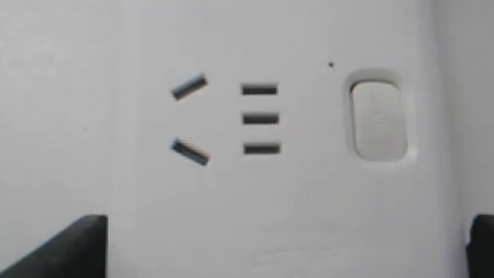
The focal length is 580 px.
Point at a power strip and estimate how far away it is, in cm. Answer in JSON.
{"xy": [287, 241], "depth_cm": 11.3}
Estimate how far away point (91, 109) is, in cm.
14.3
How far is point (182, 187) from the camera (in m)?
0.114
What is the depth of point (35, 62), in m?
0.145
